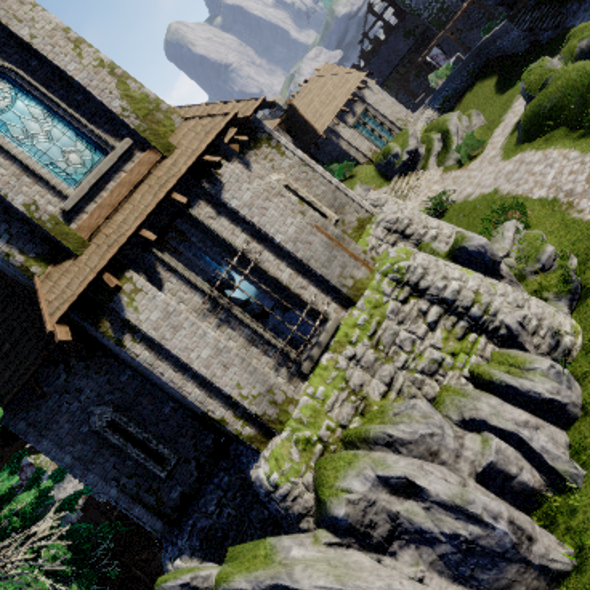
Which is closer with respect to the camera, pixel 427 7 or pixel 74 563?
pixel 74 563

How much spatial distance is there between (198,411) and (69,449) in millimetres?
3743

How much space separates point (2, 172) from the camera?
11.4m

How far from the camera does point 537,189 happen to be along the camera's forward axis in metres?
19.7

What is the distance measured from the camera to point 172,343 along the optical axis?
12.1m

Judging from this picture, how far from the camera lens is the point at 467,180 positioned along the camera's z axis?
26.8 m

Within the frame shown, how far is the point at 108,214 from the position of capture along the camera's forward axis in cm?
1207

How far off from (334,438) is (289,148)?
32.2 ft

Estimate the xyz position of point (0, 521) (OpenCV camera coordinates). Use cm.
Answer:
(-643, 486, 1141)

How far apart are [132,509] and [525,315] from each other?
11.5 meters

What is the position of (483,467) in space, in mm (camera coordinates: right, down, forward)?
(3992, 3596, 11995)

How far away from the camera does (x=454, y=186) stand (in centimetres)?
2781

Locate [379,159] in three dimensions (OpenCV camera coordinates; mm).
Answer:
(5523, -9156, 33764)

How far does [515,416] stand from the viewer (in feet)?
41.0

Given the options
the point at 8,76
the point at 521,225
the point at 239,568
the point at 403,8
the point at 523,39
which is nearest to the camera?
the point at 239,568

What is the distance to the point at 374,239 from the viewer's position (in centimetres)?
1766

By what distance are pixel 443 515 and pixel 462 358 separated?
4.18 metres

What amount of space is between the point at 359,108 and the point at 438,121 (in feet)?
23.2

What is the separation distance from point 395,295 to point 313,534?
5.92m

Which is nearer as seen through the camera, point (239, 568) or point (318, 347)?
point (239, 568)

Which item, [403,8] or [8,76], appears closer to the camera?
[8,76]

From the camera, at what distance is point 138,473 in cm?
1439

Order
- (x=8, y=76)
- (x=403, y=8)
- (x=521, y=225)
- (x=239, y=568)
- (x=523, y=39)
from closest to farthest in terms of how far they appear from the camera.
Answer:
1. (x=239, y=568)
2. (x=8, y=76)
3. (x=521, y=225)
4. (x=523, y=39)
5. (x=403, y=8)
